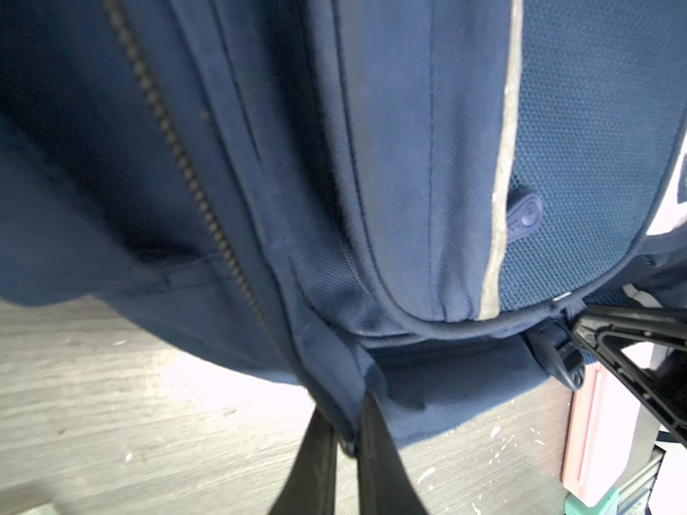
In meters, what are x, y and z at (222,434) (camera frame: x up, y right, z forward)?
(-0.075, -0.055, 0.134)

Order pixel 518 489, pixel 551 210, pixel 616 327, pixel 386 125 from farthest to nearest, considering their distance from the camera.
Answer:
pixel 518 489
pixel 616 327
pixel 551 210
pixel 386 125

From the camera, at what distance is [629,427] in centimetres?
32.5

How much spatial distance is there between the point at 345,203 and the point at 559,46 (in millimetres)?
89

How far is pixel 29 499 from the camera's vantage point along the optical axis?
0.343 ft

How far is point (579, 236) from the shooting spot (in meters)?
0.12

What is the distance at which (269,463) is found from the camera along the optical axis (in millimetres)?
150

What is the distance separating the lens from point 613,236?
0.13 metres

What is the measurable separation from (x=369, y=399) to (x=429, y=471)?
18.5 cm

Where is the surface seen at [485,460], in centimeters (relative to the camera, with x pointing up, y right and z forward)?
(-16.2, 12.1, 25.3)

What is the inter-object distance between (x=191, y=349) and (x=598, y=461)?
413mm

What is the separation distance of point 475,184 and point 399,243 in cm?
2.7

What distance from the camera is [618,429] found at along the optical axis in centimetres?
31.1

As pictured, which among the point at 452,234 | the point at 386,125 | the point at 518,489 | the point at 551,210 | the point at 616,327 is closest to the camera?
the point at 386,125

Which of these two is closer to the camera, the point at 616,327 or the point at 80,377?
the point at 80,377

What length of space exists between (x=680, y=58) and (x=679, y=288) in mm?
111

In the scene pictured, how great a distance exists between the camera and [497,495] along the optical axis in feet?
0.91

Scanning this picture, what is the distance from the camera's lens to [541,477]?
0.32m

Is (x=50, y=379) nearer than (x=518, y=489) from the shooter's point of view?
Yes

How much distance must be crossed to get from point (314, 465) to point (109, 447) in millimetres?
100

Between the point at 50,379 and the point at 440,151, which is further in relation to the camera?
the point at 50,379

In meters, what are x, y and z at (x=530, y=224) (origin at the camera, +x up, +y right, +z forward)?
(0.012, 0.069, 0.107)

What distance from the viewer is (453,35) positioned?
68mm
